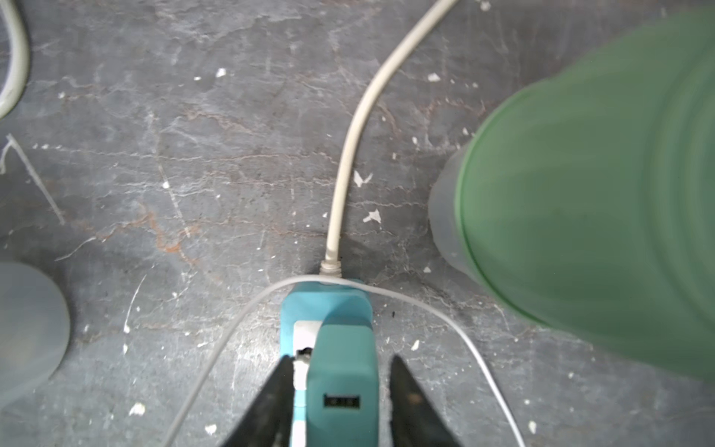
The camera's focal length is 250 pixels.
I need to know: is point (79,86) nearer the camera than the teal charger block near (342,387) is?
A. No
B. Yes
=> A
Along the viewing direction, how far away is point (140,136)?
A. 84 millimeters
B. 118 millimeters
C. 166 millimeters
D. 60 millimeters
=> C
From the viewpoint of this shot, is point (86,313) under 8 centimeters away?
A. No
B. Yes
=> A
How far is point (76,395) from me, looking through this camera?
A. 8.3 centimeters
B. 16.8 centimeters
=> B
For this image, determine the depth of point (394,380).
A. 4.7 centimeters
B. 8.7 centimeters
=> B
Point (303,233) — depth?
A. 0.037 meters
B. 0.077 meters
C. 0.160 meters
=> C
